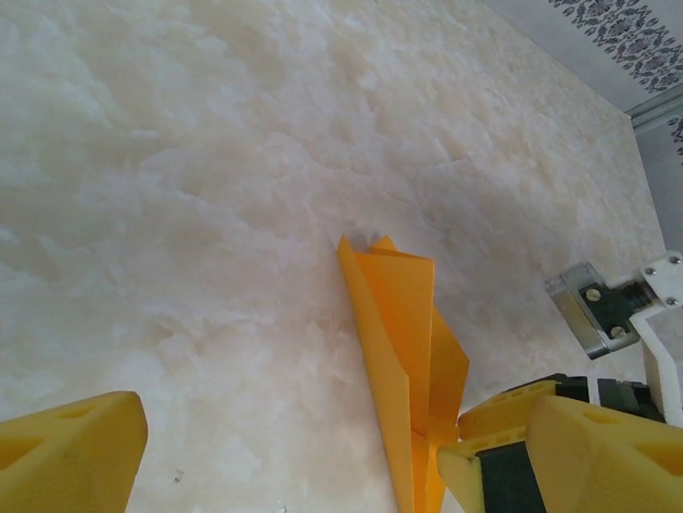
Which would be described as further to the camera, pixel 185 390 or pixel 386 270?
pixel 386 270

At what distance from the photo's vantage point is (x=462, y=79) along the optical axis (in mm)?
448

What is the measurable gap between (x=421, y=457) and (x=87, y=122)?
261 mm

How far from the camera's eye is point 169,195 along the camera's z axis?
22.9cm

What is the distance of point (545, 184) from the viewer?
49.2 centimetres

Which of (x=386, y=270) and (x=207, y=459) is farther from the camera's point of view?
(x=386, y=270)

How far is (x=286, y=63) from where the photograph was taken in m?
0.307

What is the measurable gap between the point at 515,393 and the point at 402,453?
0.077 m

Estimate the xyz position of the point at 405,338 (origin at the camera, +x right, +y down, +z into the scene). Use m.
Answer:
(0.037, 0.048, 0.250)

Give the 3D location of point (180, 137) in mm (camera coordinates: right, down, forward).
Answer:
(-92, -68, 242)

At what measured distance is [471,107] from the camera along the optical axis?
1.457 feet

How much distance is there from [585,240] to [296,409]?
0.432 metres

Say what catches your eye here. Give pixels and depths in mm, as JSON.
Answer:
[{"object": "plane", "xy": [400, 322], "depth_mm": 252}]

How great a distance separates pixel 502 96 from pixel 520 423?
38.3 cm

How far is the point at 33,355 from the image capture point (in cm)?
17.4

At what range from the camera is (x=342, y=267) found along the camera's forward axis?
11.07 inches

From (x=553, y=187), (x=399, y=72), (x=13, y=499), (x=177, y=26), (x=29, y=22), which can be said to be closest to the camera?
(x=13, y=499)

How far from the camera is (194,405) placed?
0.206 m
